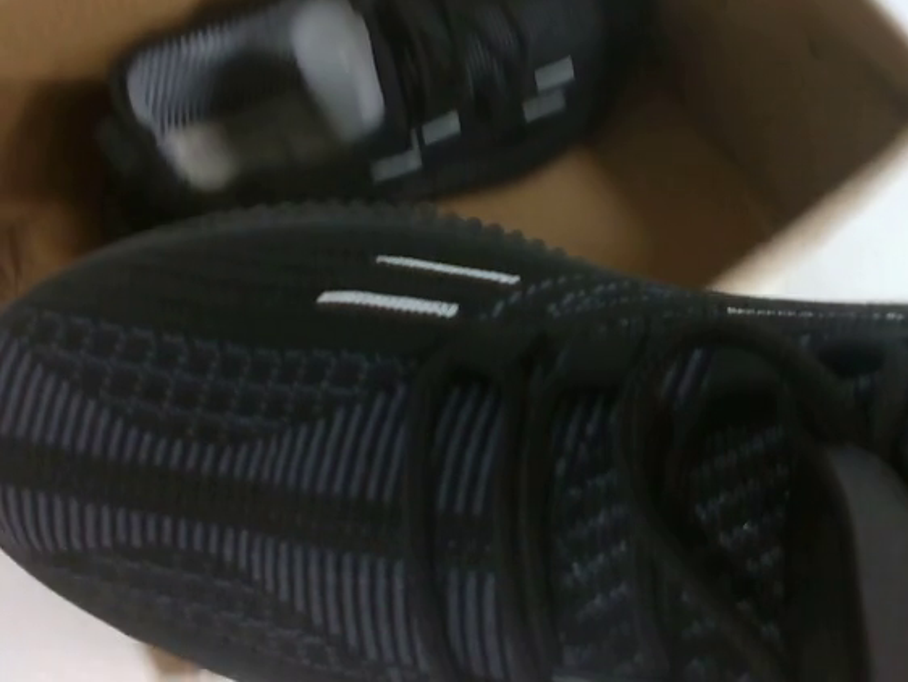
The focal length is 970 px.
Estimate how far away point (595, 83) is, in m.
0.418
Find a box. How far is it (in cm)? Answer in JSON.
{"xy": [777, 92], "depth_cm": 38.7}
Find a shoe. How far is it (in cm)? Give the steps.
Pixel: (385, 79)
Edges: (113, 78), (646, 31)
Size in the image = √((646 − 113)² + (78 − 31)²) = 535 px
Physical size ≈ 22.0 cm
Distance from the camera = focal length × physical size / size in the image = 970 × 22.0 / 535 = 39.9 cm
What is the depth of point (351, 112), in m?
0.367
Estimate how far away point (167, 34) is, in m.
0.359
